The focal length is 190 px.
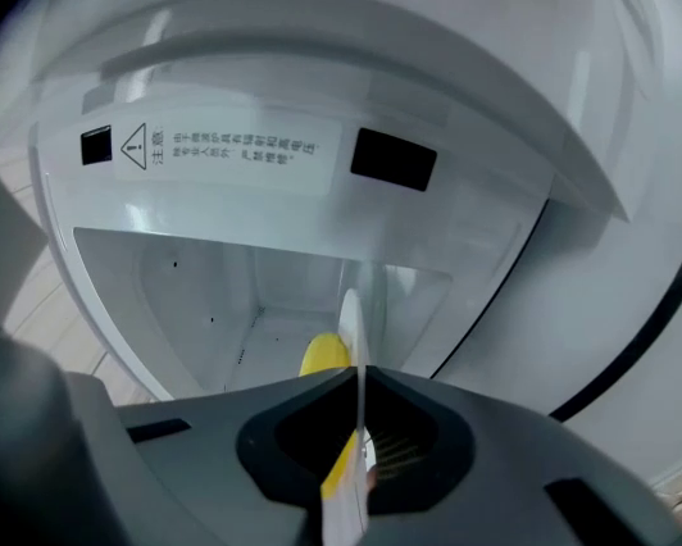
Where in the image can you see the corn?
[323,354]

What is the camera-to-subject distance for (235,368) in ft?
0.992

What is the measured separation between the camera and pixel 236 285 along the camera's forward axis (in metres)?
0.348

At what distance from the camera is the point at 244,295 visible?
37.5cm

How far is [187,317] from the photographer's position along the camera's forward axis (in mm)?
220

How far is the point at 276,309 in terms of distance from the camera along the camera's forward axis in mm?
436

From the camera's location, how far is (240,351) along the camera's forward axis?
33.2 cm

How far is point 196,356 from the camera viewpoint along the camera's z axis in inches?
9.05

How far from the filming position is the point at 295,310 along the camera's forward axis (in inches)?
17.33
